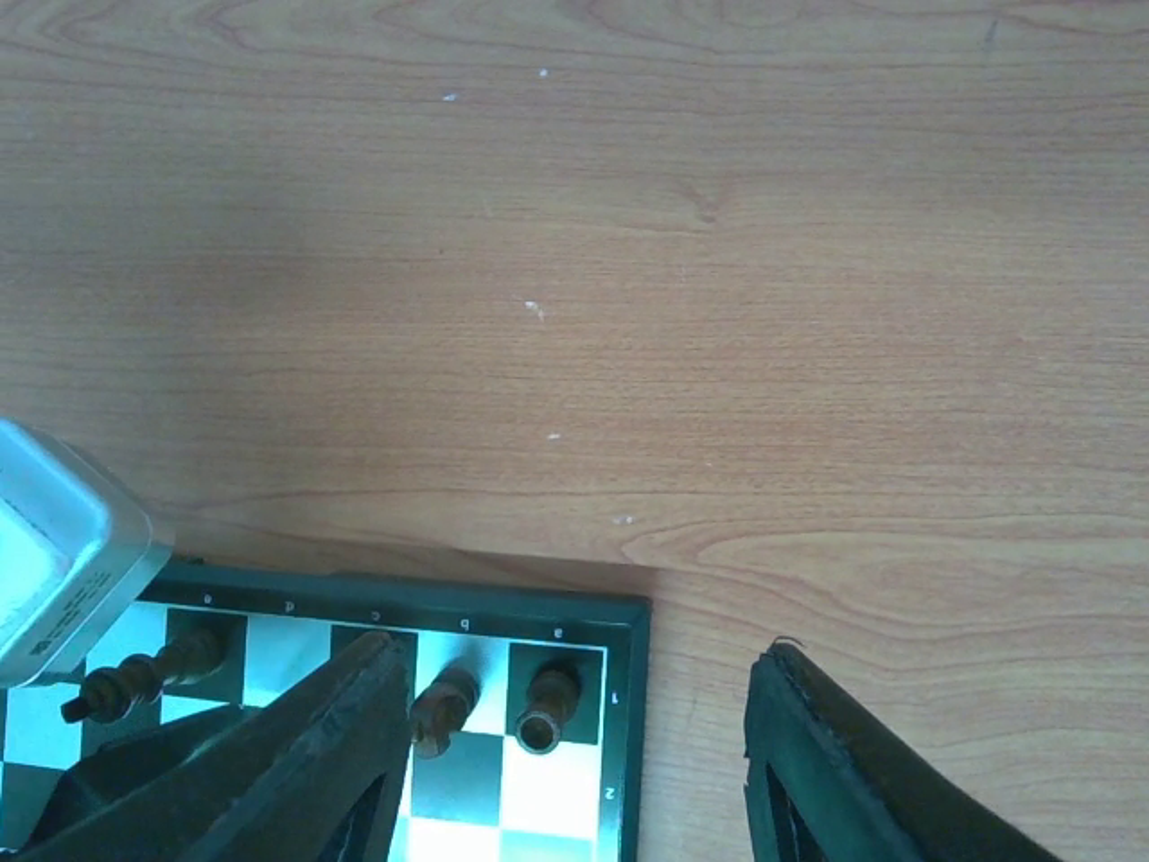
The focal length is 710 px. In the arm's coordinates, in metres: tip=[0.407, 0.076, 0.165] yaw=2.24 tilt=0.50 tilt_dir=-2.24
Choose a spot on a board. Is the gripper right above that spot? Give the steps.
Board: at (492, 800)
Where the gripper would land: (640, 543)
Gap right in the picture ≈ -0.048 m
Gap up in the picture ≈ -0.085 m
Picture right, in the arm's axes = (cos(yaw), sin(yaw)) = (cos(2.24), sin(2.24)) = (-0.620, 0.784)
Picture up, in the arm's axes = (-sin(yaw), cos(yaw)) = (-0.784, -0.620)
Move = gap right × picture right + gap up × picture up = -0.048 × (-0.620, 0.784) + (-0.085) × (-0.784, -0.620) = (0.096, 0.015) m
Target = tip + move = (0.407, 0.076) + (0.096, 0.015) = (0.503, 0.091) m
Length of the move = √(0.096² + 0.015²) = 0.097 m
Lined up (within 0.02 m)? 0.097 ≥ 0.02, so no
